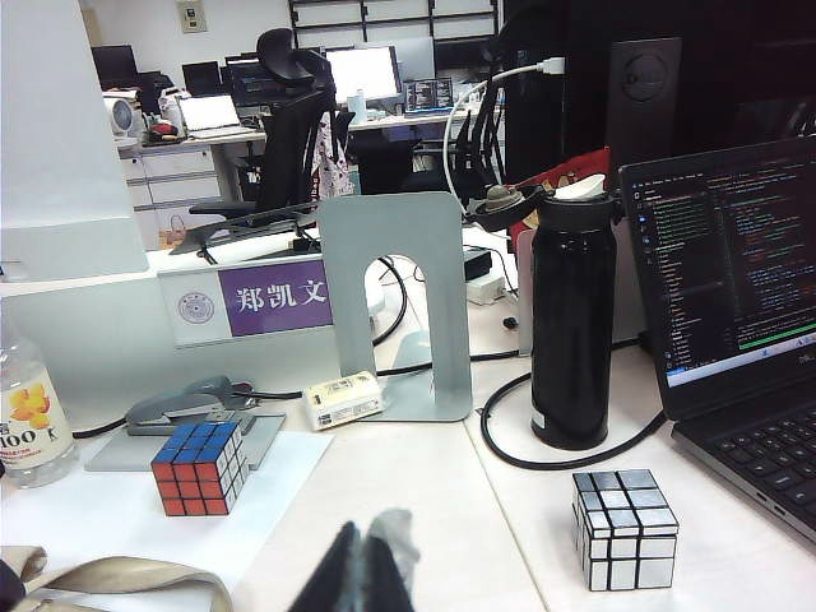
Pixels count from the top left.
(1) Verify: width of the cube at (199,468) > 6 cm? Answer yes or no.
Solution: Yes
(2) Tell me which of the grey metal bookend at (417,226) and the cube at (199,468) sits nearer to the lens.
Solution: cube
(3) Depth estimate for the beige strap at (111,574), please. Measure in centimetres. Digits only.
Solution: 43.8
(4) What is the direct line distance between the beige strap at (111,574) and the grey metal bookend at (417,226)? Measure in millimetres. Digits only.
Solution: 398
